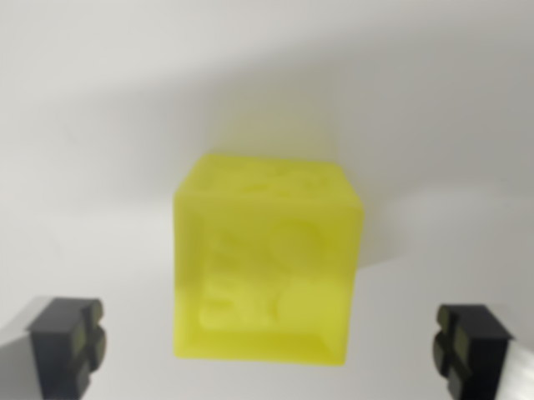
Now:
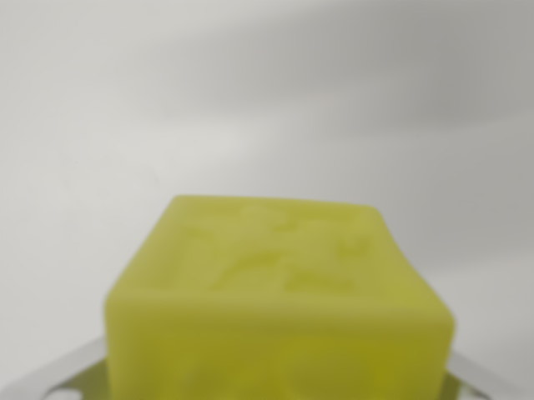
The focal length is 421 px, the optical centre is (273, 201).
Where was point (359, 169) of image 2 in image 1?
[402, 235]
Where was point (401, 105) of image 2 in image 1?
[481, 129]
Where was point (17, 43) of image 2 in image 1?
out of view
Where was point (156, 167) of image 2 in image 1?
[56, 230]
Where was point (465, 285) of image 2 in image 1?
out of view
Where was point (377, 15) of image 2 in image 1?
out of view
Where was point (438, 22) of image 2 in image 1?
out of view
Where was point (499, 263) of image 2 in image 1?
out of view
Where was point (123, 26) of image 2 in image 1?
out of view
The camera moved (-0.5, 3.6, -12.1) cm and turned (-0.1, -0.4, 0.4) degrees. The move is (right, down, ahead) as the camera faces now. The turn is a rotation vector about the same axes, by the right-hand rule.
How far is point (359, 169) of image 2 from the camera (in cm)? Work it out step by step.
Match in image 1: (402, 235)
Lens distortion: small
Without the rotation = (402, 235) rotated by (0.1, 0.4, -0.4) degrees = (405, 233)
Disparity in y = 233 - 169 = 64 px
Pixels from centre = 233 - 201 = 32 px
Depth = (focal length · move down - pixels from centre · move ahead) / disparity = (421 · 3.6 - 32 · (-12.1)) / 64 = (1515.6 - (-387.2)) / 64 = 1902.8 / 64 = 29.7 cm
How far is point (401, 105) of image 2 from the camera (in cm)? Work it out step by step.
Match in image 1: (481, 129)
Lens distortion: small
Without the rotation = (481, 129) rotated by (0.1, 0.4, -0.4) degrees = (484, 127)
Disparity in x = 484 - 401 = 83 px
Pixels from centre = 484 - 273 = 211 px
Depth = (focal length · move right - pixels from centre · move ahead) / disparity = (421 · (-0.5) - 211 · (-12.1)) / 83 = (-210.5 - (-2553.1)) / 83 = 2342.6 / 83 = 28.2 cm
